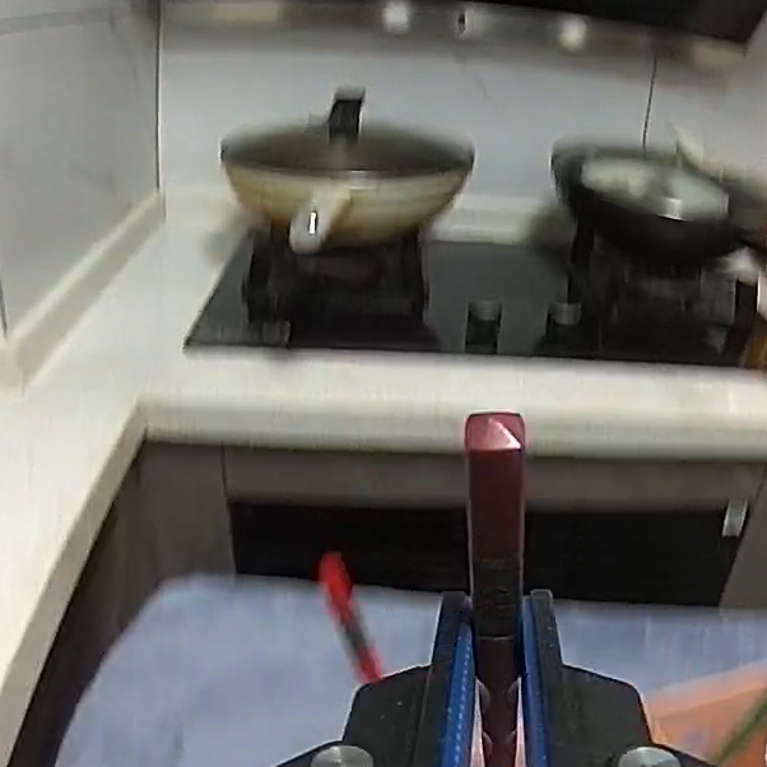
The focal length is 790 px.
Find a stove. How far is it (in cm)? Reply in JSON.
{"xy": [278, 286], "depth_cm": 92.7}
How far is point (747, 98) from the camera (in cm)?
122.3
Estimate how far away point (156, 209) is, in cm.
112.7
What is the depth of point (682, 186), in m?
1.050
